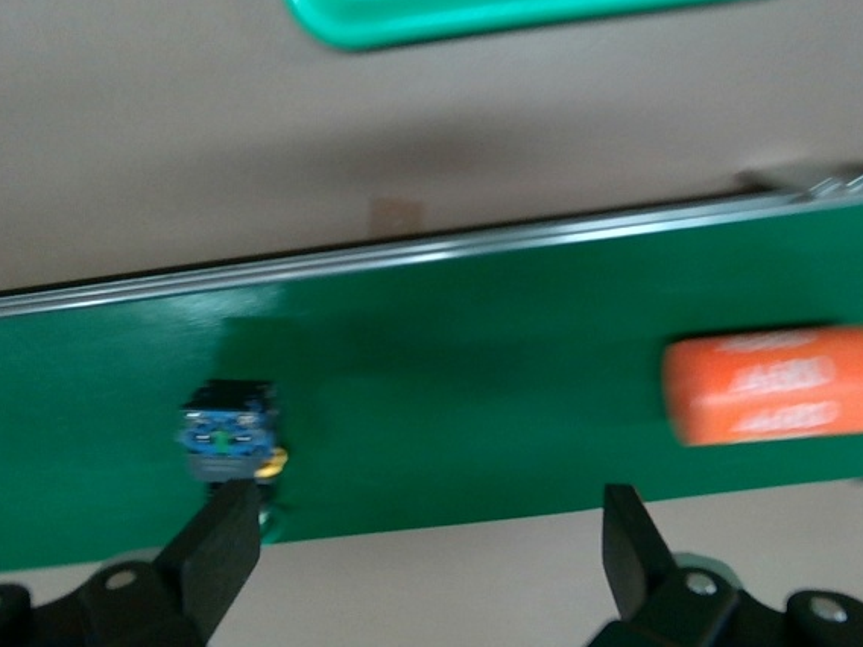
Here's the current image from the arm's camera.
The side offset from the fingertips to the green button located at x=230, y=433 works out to 4 in to the left.
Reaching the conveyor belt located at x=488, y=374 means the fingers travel 1 in to the right, 0 in up and 4 in forward.
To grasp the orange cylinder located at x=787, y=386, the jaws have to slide right.
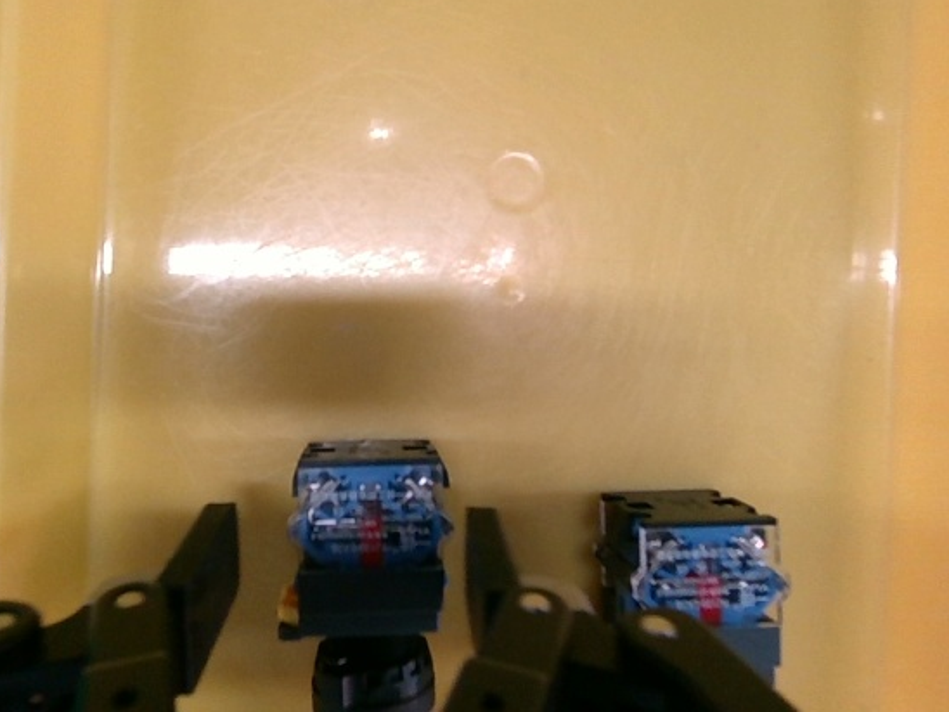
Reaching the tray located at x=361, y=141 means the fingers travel 0 in to the right, 4 in up and 1 in forward.
